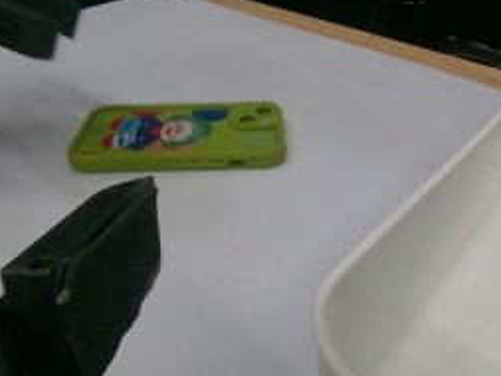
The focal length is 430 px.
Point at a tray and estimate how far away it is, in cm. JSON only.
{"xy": [438, 343], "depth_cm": 19.5}
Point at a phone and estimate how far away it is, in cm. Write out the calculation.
Position in the image: (141, 137)
Endpoints: (73, 139), (283, 134)
Apparent size = sqrt((283 - 73)^2 + (139 - 134)^2) = 210 px
Actual size ≈ 14.9 cm
Depth = focal length * actual size / apparent size = 430 * 14.9 / 210 = 30.5 cm
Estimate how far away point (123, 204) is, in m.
0.080
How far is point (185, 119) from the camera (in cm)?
33.4
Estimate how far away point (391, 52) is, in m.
0.520
